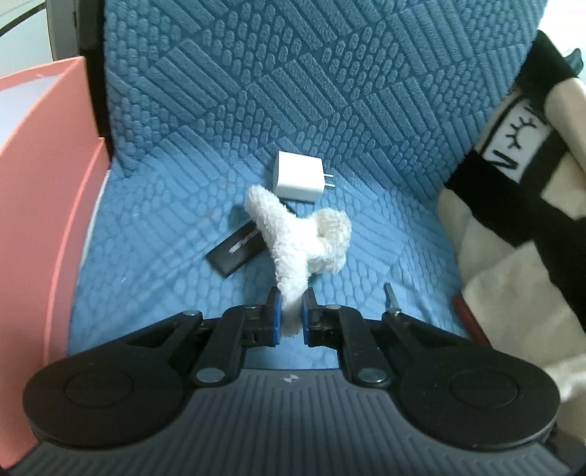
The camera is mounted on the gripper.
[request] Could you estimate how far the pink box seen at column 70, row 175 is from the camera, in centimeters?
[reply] 15 cm
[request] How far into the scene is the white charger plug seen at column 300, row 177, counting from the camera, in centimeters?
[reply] 23 cm
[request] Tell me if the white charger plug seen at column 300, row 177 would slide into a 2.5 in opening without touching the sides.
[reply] Yes
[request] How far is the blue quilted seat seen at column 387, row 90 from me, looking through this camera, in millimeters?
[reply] 199 mm
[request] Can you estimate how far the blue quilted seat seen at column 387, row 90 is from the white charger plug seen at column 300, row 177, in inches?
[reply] 4 in
